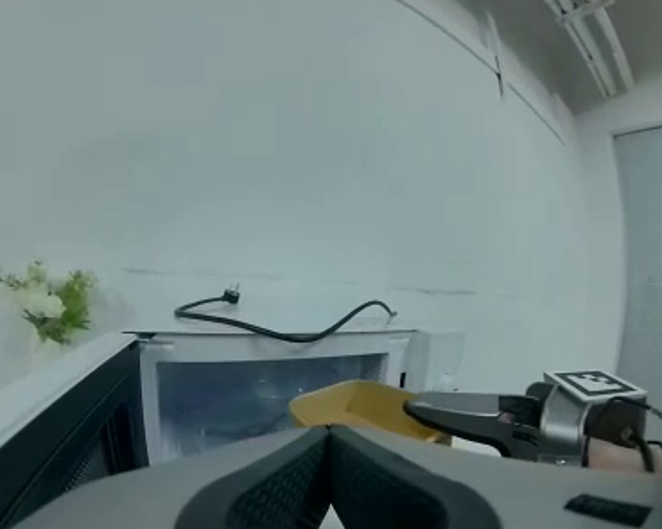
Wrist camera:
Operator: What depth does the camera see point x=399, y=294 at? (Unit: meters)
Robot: 0.776 meters.
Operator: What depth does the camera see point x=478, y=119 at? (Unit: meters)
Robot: 1.028 meters.
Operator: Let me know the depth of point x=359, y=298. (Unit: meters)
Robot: 0.718 meters.
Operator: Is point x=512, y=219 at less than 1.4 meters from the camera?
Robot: Yes.
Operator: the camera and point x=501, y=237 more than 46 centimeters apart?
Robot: Yes.
